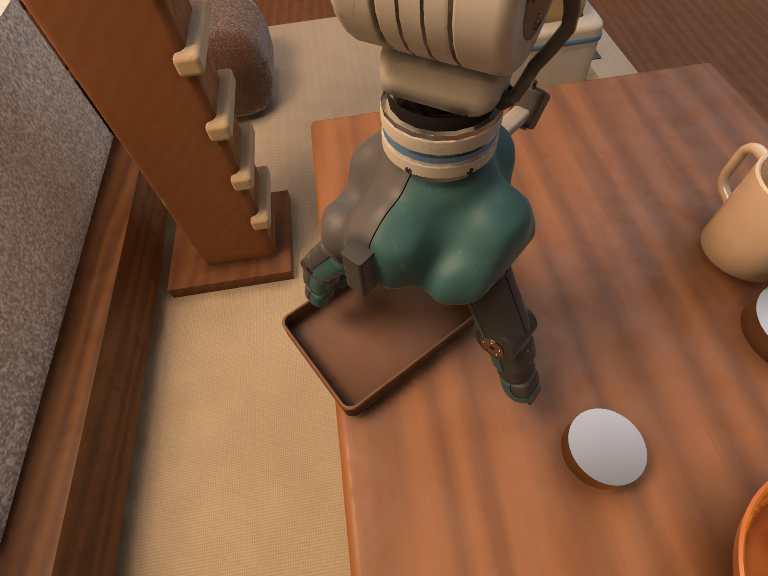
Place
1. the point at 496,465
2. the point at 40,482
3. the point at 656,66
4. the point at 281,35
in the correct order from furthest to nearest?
the point at 281,35
the point at 656,66
the point at 40,482
the point at 496,465

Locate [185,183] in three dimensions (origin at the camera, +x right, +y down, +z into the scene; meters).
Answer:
(-0.478, -0.252, 1.068)

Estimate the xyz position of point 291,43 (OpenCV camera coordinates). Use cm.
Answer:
(-43.3, -114.4, 207.5)

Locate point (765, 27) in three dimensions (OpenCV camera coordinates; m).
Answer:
(1.650, -1.127, 1.918)

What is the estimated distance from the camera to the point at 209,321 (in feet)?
4.26

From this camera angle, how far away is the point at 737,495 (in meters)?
0.35

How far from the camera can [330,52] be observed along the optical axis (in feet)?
6.61

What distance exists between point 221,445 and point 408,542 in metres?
0.89

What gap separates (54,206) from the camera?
3.537 ft

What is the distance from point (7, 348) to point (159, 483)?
1.468 ft

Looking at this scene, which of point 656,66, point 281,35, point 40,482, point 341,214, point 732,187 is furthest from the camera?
point 281,35

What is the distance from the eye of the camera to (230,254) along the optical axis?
1312mm

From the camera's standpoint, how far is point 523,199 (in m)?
0.24

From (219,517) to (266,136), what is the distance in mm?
1326

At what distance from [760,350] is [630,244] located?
152 millimetres

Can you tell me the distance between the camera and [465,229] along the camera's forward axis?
23.4 centimetres

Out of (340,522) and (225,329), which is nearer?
(340,522)

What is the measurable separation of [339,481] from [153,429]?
1.653 feet

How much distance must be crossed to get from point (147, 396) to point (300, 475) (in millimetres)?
479

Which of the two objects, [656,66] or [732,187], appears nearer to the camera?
[732,187]

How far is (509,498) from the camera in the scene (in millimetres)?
362

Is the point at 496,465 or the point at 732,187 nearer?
the point at 496,465

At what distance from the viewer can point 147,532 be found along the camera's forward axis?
3.316 ft
